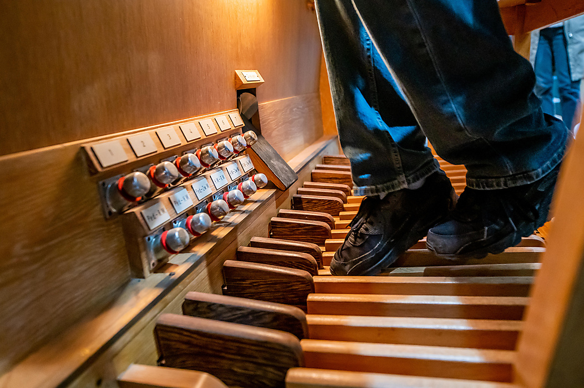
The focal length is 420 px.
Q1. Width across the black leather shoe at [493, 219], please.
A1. I'd say 4.7 inches.

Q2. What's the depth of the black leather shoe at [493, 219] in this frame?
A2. 31.6 inches or so.

